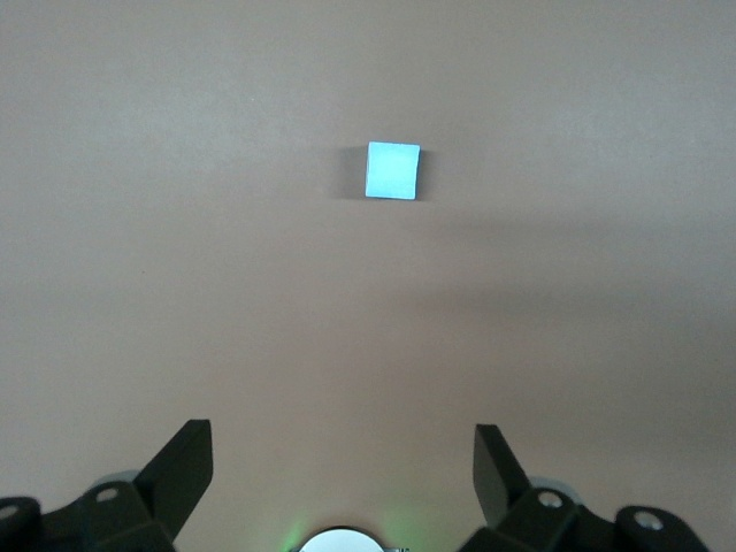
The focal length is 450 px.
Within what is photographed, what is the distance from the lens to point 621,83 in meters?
0.545

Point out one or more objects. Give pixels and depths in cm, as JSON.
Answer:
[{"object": "blue block", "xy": [391, 171], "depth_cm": 51.3}]

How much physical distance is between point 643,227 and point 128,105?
2.226ft

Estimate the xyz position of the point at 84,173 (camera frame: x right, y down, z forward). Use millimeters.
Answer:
(-367, -138, 564)

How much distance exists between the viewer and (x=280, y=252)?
0.590 meters

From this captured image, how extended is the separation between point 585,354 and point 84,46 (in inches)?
29.92

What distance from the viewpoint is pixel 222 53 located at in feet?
1.751

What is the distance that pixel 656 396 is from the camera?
2.107ft

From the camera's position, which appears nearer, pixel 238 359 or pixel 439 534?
pixel 238 359

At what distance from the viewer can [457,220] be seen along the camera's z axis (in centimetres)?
58.3

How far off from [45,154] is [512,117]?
0.590m

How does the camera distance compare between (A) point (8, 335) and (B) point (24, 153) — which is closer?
(B) point (24, 153)

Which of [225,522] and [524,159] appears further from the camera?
[225,522]

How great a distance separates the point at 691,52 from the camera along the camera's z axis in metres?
0.537

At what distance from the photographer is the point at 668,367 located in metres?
0.632

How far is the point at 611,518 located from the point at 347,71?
75.8 centimetres

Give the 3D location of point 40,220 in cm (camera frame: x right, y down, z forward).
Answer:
(-43.3, -8.0, 57.8)

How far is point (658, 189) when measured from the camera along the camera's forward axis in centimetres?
57.5
